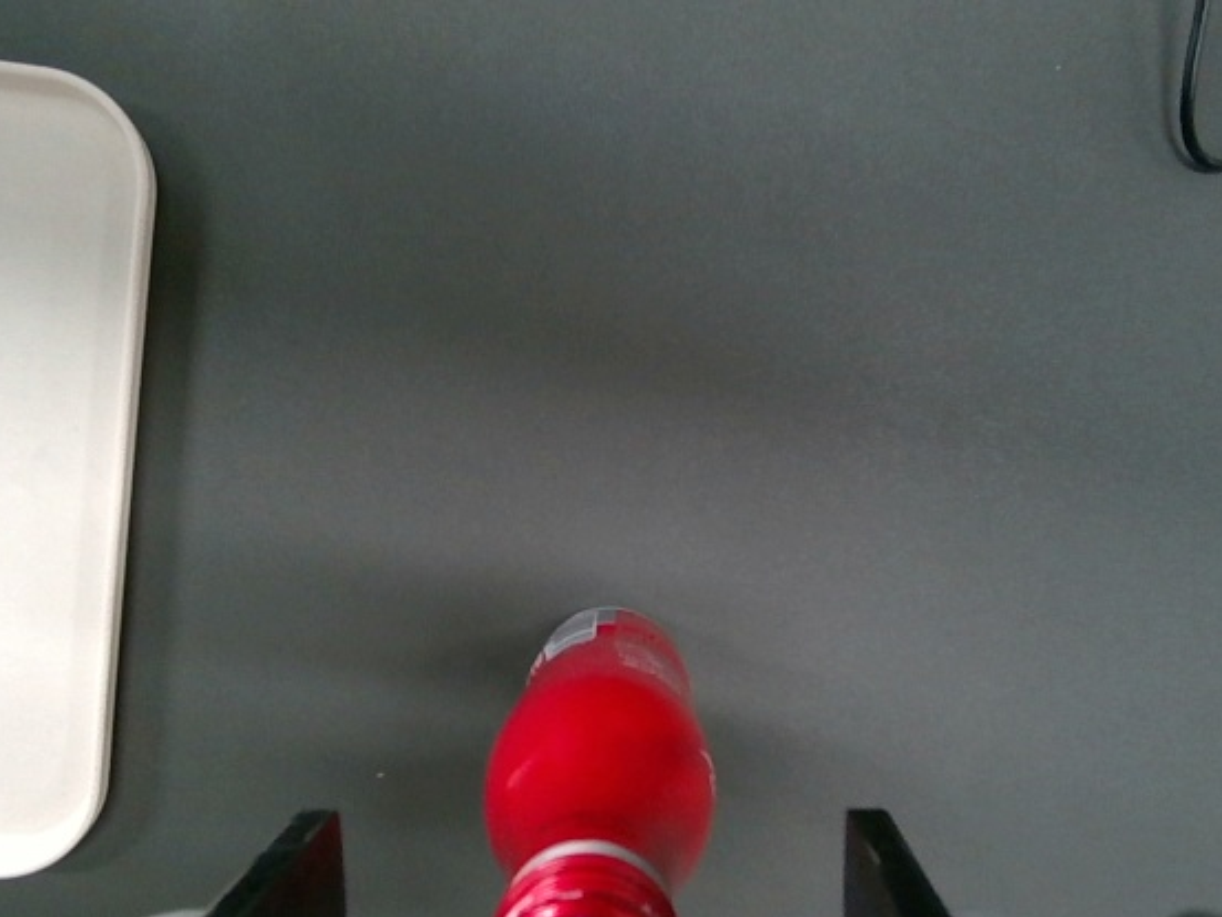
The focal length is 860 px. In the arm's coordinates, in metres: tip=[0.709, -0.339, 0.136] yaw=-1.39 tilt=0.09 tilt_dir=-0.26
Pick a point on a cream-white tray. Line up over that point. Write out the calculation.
Cream-white tray: pixel (12, 443)
Where the gripper would land: (584, 823)
Gap right in the picture ≈ -0.190 m
Gap up in the picture ≈ 0.082 m
Picture right, in the arm's axes = (cos(yaw), sin(yaw)) = (cos(-1.39), sin(-1.39)) = (0.180, -0.984)
Picture up, in the arm's axes = (-sin(yaw), cos(yaw)) = (0.984, 0.180)
Move = gap right × picture right + gap up × picture up = -0.190 × (0.180, -0.984) + 0.082 × (0.984, 0.180) = (0.046, 0.202) m
Goal = tip + move = (0.709, -0.339) + (0.046, 0.202) = (0.755, -0.137) m
Length of the move = √(0.046² + 0.202²) = 0.207 m
Already lined up (within 0.02 m)? 0.207 ≥ 0.02, so no
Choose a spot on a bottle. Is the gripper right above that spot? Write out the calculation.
Bottle: pixel (595, 763)
Where the gripper would land: (584, 823)
Gap right in the picture ≈ 0.002 m
Gap up in the picture ≈ 0.010 m
Picture right, in the arm's axes = (cos(yaw), sin(yaw)) = (cos(-1.39), sin(-1.39)) = (0.180, -0.984)
Picture up, in the arm's axes = (-sin(yaw), cos(yaw)) = (0.984, 0.180)
Move = gap right × picture right + gap up × picture up = 0.002 × (0.180, -0.984) + 0.010 × (0.984, 0.180) = (0.010, 0.000) m
Goal = tip + move = (0.709, -0.339) + (0.010, 0.000) = (0.719, -0.339) m
Length of the move = √(0.010² + 0.000²) = 0.010 m
Lined up (within 0.02 m)? 0.010 < 0.02, so yes
